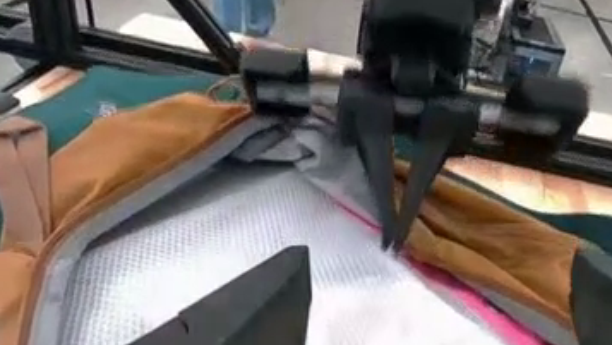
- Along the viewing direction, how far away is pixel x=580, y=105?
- 28.4 cm
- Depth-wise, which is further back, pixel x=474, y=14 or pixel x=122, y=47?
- Pixel x=122, y=47
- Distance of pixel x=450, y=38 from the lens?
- 27.6 cm
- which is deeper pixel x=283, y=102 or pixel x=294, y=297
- Pixel x=283, y=102
